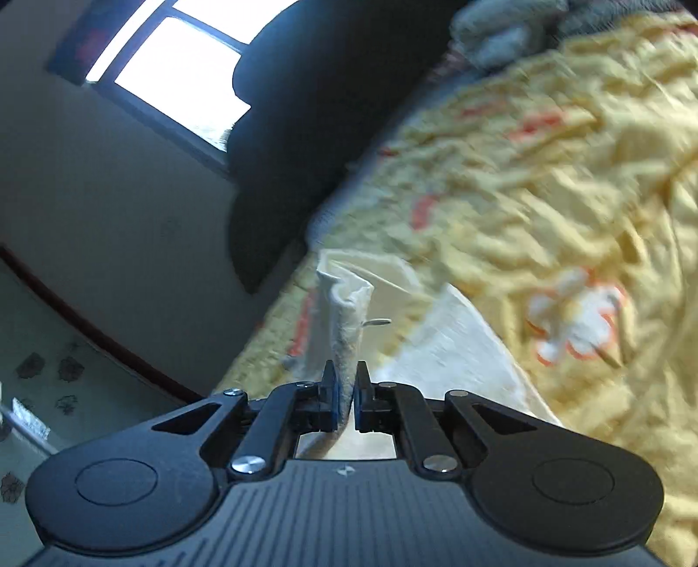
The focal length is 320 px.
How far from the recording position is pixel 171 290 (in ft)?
5.064

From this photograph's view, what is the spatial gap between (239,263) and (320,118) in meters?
0.789

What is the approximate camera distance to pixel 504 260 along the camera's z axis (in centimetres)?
22.9

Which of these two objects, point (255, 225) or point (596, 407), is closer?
point (596, 407)

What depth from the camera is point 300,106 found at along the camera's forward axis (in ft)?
4.338

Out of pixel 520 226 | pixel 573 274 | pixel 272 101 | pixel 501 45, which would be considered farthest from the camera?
pixel 272 101

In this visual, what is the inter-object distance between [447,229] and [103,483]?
336 mm

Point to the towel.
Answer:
[344,314]

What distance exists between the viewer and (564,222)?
0.189 meters

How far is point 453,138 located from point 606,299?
15.83 inches

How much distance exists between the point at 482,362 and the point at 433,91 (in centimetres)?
121.3

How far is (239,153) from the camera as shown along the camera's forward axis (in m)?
1.358

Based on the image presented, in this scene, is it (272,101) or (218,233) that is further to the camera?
(218,233)

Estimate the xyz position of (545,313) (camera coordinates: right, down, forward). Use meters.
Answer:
(0.123, 0.014, 0.172)

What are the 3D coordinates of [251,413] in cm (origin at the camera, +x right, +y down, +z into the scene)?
(-2.5, 3.4, 8.3)

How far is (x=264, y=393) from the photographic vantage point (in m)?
0.527

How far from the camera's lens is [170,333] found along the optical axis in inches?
63.40

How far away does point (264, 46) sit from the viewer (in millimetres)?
1195
